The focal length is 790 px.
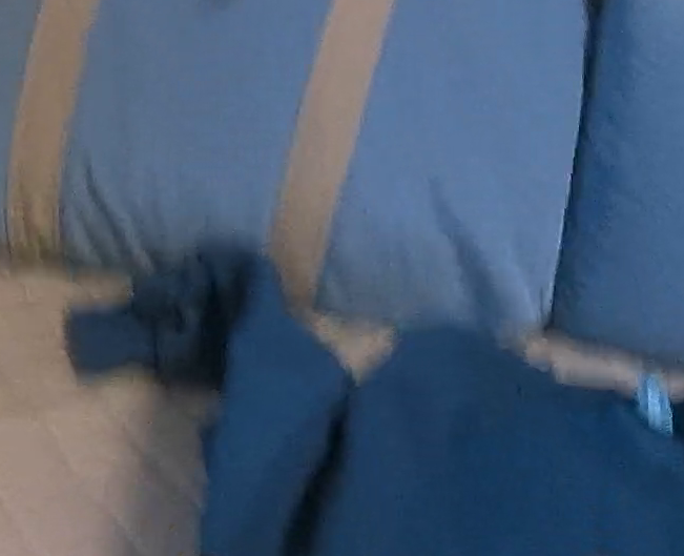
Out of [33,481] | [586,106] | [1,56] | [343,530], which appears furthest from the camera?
[586,106]

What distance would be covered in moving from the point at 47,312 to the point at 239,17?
0.247 meters

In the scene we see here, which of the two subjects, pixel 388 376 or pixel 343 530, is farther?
pixel 388 376

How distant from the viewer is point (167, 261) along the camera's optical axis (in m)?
0.565

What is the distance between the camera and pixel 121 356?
0.479m

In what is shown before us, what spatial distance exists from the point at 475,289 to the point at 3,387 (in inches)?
12.94

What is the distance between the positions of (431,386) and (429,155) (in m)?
0.189

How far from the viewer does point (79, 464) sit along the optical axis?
0.394 metres

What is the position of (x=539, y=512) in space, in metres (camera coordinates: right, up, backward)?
(0.101, -0.119, -0.380)

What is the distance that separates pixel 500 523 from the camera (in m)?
0.362

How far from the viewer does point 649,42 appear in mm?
543

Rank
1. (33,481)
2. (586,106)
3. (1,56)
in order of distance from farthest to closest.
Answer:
(586,106) → (1,56) → (33,481)

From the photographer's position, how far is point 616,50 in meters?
0.557

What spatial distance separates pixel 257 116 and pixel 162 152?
0.071 m

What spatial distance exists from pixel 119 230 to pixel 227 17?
0.556 ft

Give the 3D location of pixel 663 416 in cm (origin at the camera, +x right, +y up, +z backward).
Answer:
(21.9, -9.1, -49.7)

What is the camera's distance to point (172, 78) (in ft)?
1.732

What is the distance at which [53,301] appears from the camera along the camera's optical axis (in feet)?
1.808

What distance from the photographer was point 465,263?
0.553 m

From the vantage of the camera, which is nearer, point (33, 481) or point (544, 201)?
point (33, 481)

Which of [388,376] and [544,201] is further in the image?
[544,201]

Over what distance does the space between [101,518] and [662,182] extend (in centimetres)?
44.5

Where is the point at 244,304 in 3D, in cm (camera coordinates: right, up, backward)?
(-5.9, -1.5, -46.8)
